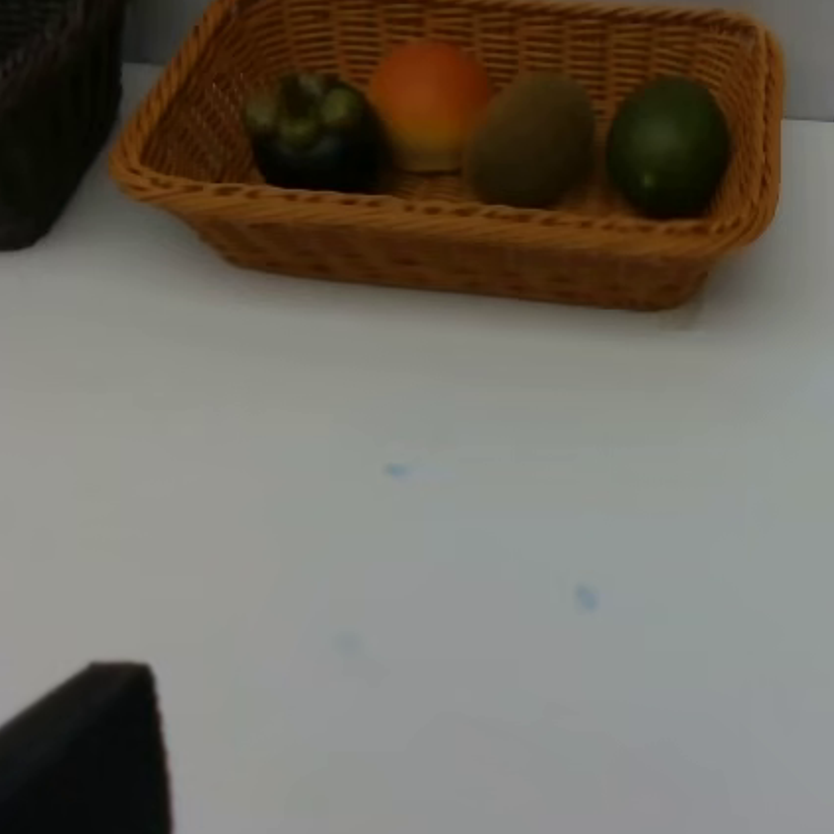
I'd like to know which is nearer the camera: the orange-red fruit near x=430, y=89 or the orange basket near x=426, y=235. the orange basket
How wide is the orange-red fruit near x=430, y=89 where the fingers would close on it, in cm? 5.7 centimeters
